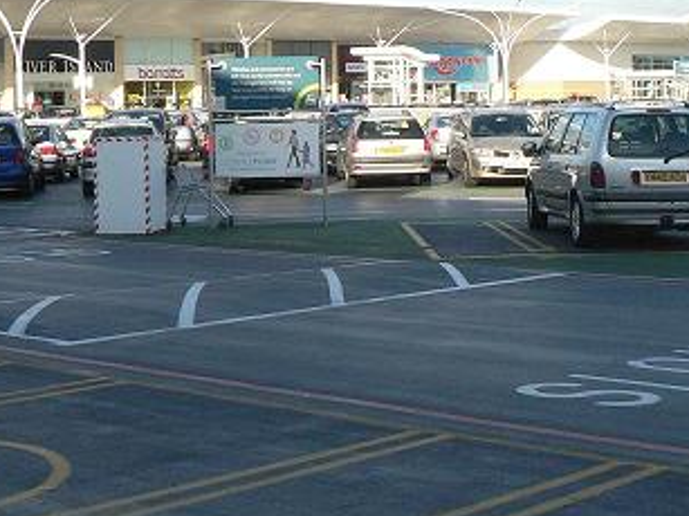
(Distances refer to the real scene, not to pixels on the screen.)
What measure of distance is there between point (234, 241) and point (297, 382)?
12.2 metres

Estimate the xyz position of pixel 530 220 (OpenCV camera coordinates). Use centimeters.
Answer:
(273, -54, 2406)

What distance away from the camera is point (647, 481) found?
7931mm

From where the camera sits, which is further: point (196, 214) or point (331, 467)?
point (196, 214)

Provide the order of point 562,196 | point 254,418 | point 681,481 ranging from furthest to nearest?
point 562,196 → point 254,418 → point 681,481

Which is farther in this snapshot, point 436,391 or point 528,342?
point 528,342

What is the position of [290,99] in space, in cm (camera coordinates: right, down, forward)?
(-120, -351, 3639)

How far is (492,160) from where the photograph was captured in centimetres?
3513

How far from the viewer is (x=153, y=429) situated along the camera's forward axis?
374 inches

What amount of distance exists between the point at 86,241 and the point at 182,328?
1039 centimetres

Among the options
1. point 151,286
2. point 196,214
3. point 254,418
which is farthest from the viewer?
point 196,214

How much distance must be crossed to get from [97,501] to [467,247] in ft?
45.2

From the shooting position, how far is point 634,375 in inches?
436

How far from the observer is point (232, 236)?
78.3 feet

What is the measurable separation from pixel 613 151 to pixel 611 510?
1333 centimetres

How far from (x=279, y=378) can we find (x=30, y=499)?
11.8 ft

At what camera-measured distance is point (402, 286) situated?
55.8 ft

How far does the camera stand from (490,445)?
886 cm

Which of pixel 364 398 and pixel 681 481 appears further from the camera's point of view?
pixel 364 398

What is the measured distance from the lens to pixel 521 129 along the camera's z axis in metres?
36.7

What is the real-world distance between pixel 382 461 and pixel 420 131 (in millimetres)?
28466

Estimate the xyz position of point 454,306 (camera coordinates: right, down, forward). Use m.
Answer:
(1.02, 0.45, 15.22)

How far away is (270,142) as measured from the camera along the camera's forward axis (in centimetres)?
3117
